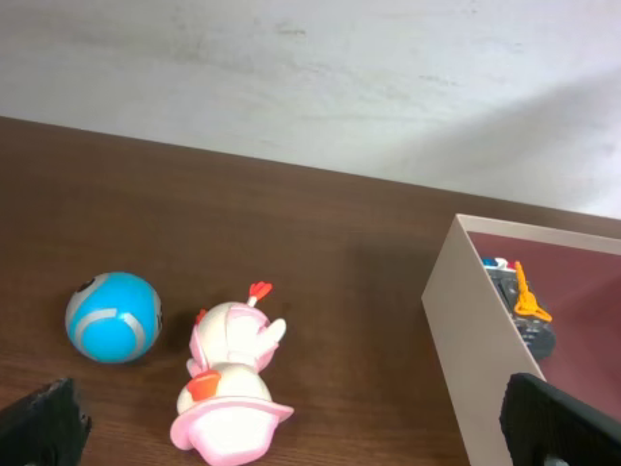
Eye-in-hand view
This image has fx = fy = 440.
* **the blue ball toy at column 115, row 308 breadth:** 5 centimeters.
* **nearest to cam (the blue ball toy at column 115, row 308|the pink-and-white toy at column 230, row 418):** The pink-and-white toy.
